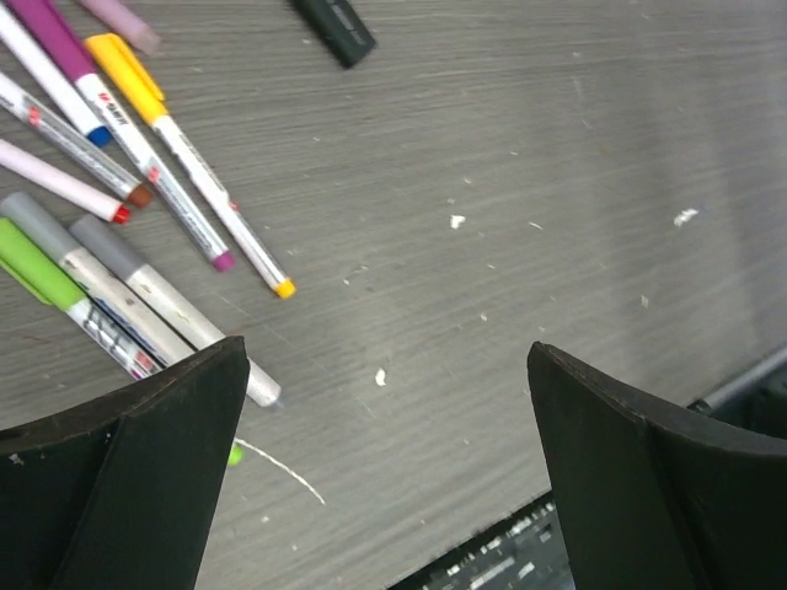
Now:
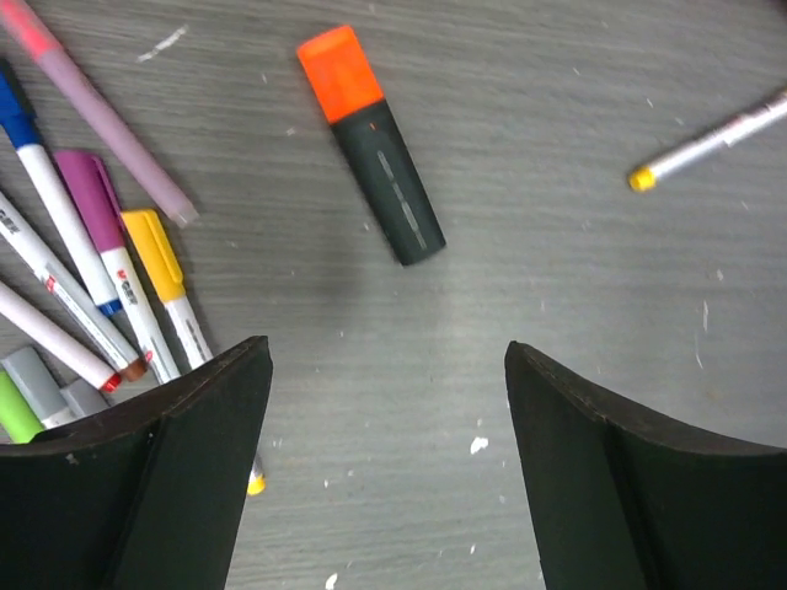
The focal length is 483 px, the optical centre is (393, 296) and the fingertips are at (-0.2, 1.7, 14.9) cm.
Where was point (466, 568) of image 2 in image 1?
[483, 336]
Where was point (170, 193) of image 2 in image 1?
[127, 15]
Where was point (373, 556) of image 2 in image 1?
[407, 343]
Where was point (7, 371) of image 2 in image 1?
[8, 217]
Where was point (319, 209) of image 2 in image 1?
[262, 30]
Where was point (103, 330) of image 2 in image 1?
[98, 158]
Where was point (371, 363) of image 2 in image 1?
[349, 161]
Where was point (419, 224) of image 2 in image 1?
[353, 22]
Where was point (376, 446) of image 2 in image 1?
[377, 237]
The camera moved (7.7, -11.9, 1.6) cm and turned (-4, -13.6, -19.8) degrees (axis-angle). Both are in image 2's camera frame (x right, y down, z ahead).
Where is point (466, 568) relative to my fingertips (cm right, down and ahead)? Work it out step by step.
Same point in image 1: (483, 336)
Lens distortion: small
Corrected for the turn = (483, 336) rotated by (4, 13.6, 19.8) degrees = (591, 355)
Disparity in y = 355 - 568 = -213 px
Pixels from centre = 355 - 296 = 59 px
Depth = (focal length × move down - pixels from centre × move ahead) / disparity = (483 × (-11.9) - 59 × 1.6) / (-213) = (-5747.7 - 94.4) / (-213) = -5842.1 / (-213) = 27.4 cm
Right of the camera ≈ 4.2 cm
Down from the camera ≈ 15.6 cm
Offset = (right, down, depth) - fingertips = (4.2, 15.6, 27.4) - (-0.2, 1.7, 14.9) = (4.4, 13.9, 12.5) cm
Is that point where the fingertips would close? no
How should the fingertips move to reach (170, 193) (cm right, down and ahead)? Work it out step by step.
Same point in image 1: (127, 15)
Lens distortion: small
Corrected for the turn = (127, 15) rotated by (4, 13.6, 19.8) degrees = (360, -63)
Disparity in y = -63 - 193 = -256 px
Pixels from centre = -63 - 296 = -359 px
Depth = (focal length × move down - pixels from centre × move ahead) / disparity = (483 × (-11.9) - (-359) × 1.6) / (-256) = (-5747.7 - (-574.4)) / (-256) = -5173.3 / (-256) = 20.2 cm
Right of the camera = (x - centre x) × depth / focal length = (170 - 393) × 20.2 / 483 = -9.3 cm
Down from the camera = (y - centre y) × depth / focal length = (193 - 296) × 20.2 / 483 = -4.3 cm
Offset = (right, down, depth) - fingertips = (-9.3, -4.3, 20.2) - (-0.2, 1.7, 14.9) = (-9.1, -6.0, 5.3) cm
Is that point where the fingertips would close? no
